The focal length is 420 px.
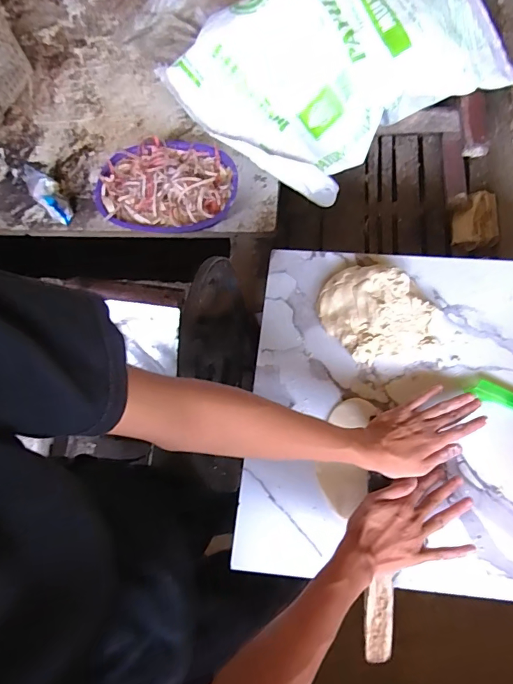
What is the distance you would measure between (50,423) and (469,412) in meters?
0.492

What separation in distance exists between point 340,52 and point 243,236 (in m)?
0.409

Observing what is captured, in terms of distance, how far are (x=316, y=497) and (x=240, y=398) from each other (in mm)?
249

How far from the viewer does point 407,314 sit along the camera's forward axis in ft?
1.957

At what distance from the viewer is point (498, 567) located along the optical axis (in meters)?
0.489

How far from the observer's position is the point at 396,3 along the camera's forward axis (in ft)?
2.800

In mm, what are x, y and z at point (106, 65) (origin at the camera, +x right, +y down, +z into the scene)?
(-353, -680, 1191)

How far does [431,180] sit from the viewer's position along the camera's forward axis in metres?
1.113

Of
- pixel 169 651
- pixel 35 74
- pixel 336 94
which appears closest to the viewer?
pixel 169 651

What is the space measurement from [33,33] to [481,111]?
1.148 m

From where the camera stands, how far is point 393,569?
46.9 cm

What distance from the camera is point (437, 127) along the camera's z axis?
1.033 metres

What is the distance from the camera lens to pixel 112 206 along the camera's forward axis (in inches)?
37.84

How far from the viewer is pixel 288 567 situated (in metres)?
0.544

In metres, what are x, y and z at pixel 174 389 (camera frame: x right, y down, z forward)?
(-0.065, 0.046, 0.371)

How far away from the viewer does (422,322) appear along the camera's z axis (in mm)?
594

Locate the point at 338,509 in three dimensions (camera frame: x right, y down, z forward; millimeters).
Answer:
(121, 240, 553)

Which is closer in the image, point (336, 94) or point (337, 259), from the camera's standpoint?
point (337, 259)

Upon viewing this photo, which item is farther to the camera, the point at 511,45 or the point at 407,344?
the point at 511,45

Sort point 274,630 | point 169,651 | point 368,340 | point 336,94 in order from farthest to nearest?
point 336,94 > point 368,340 > point 169,651 > point 274,630

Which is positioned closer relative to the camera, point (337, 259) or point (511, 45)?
point (337, 259)

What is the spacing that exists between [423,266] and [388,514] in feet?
1.266

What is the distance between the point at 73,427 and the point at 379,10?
0.974 meters
